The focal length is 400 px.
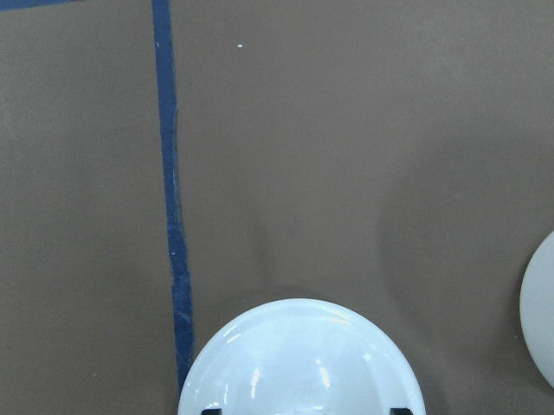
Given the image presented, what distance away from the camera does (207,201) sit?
206 millimetres

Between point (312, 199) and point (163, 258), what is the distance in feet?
0.27

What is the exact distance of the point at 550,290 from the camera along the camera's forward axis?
0.612 ft

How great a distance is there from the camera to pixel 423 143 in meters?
0.21

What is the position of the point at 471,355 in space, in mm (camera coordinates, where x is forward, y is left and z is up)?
(197, -95, -72)

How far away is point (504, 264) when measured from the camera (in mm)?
202

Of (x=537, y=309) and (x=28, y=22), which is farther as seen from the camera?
(x=28, y=22)

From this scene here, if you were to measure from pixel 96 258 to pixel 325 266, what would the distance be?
0.12 meters

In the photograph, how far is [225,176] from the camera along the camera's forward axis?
0.21 m

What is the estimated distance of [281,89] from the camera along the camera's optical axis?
0.697ft

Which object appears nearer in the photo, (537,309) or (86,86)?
(537,309)

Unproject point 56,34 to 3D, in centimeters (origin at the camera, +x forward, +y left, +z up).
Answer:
(21.9, 12.1, 9.6)

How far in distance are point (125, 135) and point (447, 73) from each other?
0.17 m

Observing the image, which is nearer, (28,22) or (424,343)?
(424,343)

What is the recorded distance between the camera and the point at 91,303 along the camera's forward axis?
202 millimetres

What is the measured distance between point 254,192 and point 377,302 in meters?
0.08

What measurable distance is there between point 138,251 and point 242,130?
8.2 cm

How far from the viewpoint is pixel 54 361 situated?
201 millimetres

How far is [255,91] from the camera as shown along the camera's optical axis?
21.3 centimetres

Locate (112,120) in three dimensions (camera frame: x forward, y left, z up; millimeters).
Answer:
(212, 87, 47)

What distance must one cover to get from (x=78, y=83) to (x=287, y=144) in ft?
0.39
